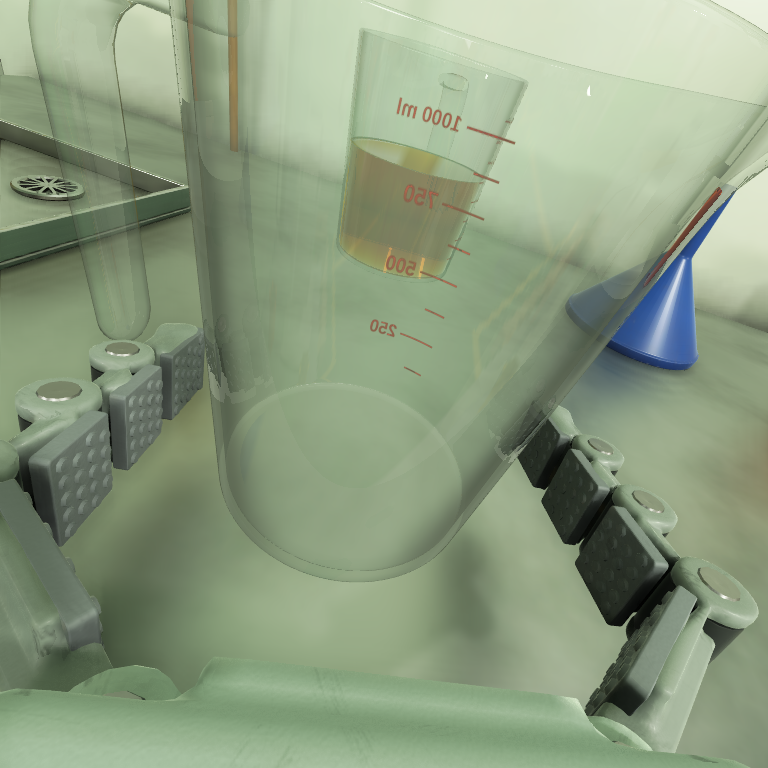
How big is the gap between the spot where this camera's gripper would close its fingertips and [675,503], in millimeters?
169

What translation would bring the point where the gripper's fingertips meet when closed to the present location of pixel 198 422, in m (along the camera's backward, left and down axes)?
(-0.021, 0.072, 0.013)

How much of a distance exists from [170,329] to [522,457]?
126 mm

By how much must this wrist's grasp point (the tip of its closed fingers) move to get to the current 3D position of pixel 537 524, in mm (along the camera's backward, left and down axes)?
(-23, -69, 56)

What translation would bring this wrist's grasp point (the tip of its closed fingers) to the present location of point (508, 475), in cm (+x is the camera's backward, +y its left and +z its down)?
(-4.2, -6.2, 3.9)

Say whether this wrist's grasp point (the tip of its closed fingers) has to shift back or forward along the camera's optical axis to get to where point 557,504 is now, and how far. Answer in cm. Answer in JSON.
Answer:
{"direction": "back", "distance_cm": 2.4}

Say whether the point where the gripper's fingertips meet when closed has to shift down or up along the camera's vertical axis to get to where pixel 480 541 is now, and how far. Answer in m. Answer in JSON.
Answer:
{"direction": "down", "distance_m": 0.058}

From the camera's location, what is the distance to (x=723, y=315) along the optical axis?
1.601 ft

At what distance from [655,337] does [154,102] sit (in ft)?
2.115

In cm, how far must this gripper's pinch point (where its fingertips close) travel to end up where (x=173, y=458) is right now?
7.8

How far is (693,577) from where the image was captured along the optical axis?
86mm

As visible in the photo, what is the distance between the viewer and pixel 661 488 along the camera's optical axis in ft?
0.694

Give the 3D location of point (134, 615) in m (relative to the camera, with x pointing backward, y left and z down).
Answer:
(-0.113, 0.068, 0.063)

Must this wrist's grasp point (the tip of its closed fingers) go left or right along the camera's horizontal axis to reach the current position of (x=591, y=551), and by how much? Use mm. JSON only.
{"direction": "right", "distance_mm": 58}

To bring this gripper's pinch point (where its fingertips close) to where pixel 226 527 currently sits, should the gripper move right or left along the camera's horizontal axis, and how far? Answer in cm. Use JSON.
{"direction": "left", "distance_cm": 4.8}

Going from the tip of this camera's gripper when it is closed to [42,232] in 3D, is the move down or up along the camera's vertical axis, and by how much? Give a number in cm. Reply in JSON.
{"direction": "up", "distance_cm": 8.7}

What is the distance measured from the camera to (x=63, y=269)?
0.231 m

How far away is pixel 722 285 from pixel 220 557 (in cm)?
57.9

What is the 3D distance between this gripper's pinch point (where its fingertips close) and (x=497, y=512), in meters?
0.076

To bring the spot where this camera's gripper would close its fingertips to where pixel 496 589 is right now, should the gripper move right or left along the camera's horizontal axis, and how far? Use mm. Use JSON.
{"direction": "right", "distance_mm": 44}
